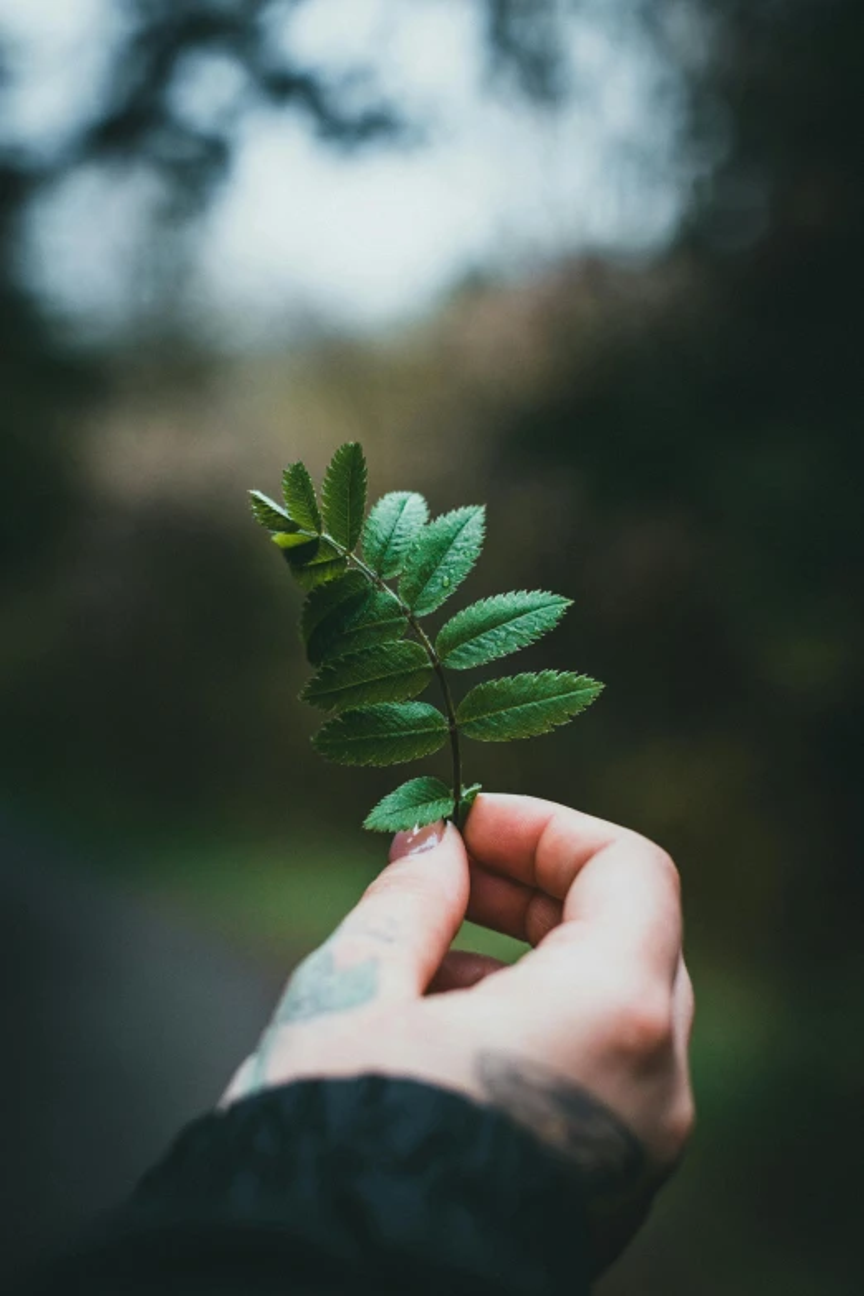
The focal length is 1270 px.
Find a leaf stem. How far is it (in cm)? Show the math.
Position in the image: (434, 667)
Opposite edges: (328, 535), (460, 826)
Size in the image = √((460 - 328)² + (826 - 535)²) = 320 px
True size ≈ 8.7 cm
Depth = focal length × true size / size in the image = 1270 × 8.7 / 320 = 34.5 cm
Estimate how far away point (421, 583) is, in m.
0.342
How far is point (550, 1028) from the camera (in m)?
0.280
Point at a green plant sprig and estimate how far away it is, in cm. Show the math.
Position in the image: (396, 638)
Opposite edges: (303, 465), (479, 790)
Size in the image = √((479 - 303)² + (790 - 465)²) = 370 px
True size ≈ 10.0 cm
Depth = focal length × true size / size in the image = 1270 × 10.0 / 370 = 34.3 cm
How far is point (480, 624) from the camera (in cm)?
34.5
